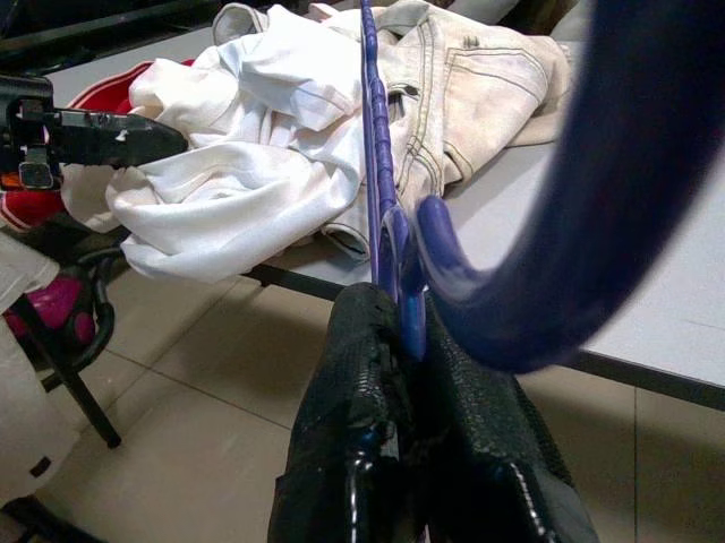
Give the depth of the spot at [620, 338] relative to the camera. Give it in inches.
8.9
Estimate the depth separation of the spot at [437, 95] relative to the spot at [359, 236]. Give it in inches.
1.8
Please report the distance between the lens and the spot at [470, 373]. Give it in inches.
2.6
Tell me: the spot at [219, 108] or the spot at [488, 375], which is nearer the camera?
spot at [488, 375]
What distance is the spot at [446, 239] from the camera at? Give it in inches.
2.8
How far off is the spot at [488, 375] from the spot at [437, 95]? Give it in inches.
10.3
